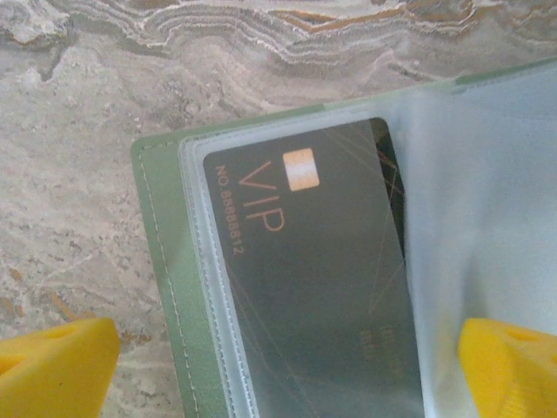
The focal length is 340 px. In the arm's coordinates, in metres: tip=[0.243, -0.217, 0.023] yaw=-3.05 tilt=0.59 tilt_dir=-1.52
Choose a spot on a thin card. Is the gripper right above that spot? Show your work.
Thin card: at (308, 237)
Where the gripper would land: (287, 338)
Gap right in the picture ~ 0.005 m
Gap up in the picture ~ 0.027 m
Picture right, in the arm's axes = (cos(yaw), sin(yaw)) = (cos(-3.05), sin(-3.05)) = (-0.996, -0.091)
Picture up, in the arm's axes = (-sin(yaw), cos(yaw)) = (0.091, -0.996)
Move = gap right * picture right + gap up * picture up = 0.005 * (-0.996, -0.091) + 0.027 * (0.091, -0.996) = (-0.003, -0.027) m
Goal = tip + move = (0.243, -0.217) + (-0.003, -0.027) = (0.240, -0.244) m
Length of the move = sqrt((-0.003)**2 + (-0.027)**2) = 0.027 m
Lined up (within 0.02 m)? 0.027 >= 0.02, so no
